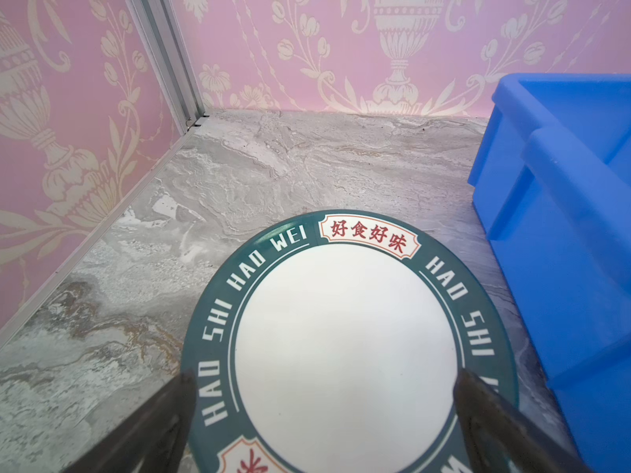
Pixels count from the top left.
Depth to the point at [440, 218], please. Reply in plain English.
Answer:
Depth: 9.1 in.
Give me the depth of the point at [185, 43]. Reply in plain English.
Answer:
It's about 15.2 in away.
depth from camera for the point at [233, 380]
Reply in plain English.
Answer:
Looks like 5.9 in.
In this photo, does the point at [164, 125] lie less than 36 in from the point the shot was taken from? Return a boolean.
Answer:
true
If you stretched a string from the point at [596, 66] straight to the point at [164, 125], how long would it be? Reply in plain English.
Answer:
Somewhere around 23.2 in.
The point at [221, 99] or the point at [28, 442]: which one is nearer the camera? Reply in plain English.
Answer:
I'd say the point at [28, 442].
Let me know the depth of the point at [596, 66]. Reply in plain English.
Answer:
I'd say 12.6 in.
